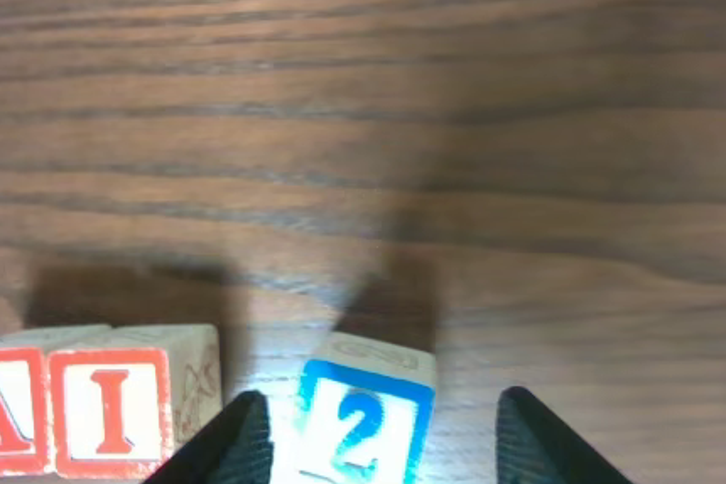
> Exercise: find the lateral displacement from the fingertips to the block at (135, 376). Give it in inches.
Roughly 2.2 inches to the left for the block at (135, 376).
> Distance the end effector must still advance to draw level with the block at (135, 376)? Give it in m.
About 0.028 metres along the axis.
